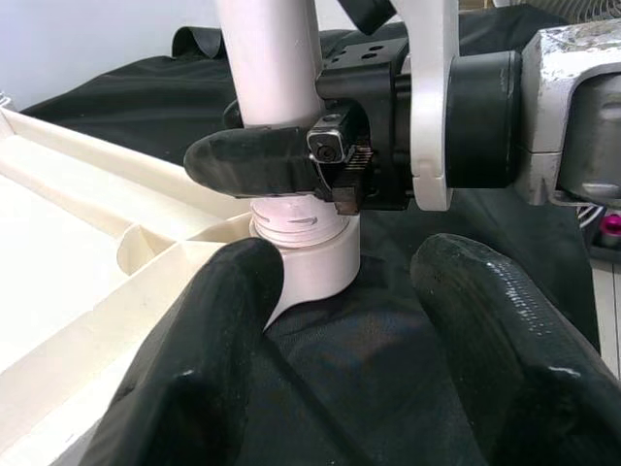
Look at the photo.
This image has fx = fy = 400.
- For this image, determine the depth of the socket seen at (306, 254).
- 19.0 cm
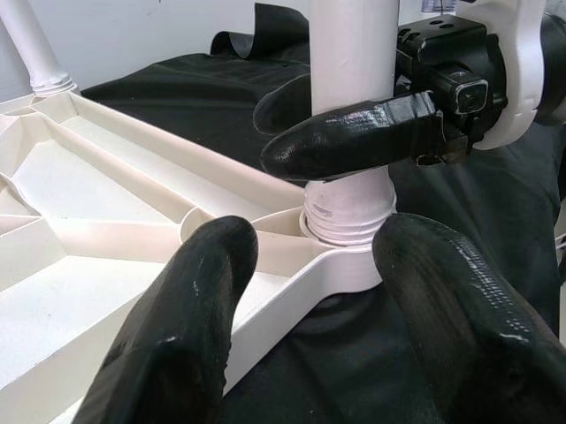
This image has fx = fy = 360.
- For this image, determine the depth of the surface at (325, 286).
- 18.5 cm
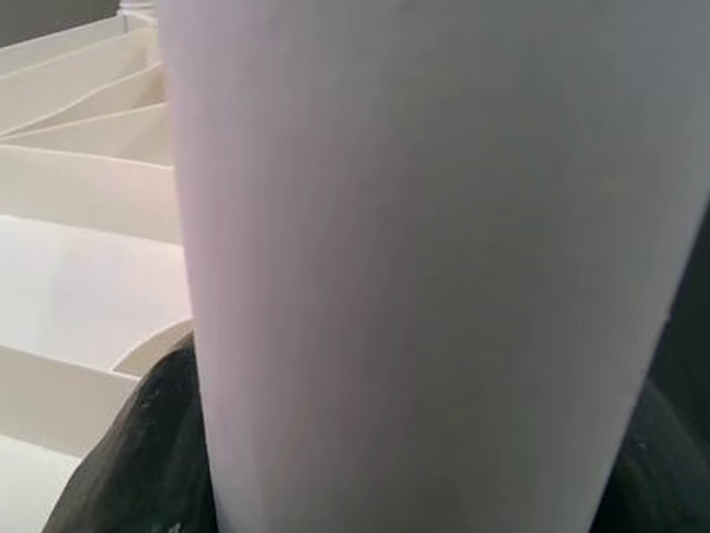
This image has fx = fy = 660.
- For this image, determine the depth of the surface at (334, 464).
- 5.3 cm
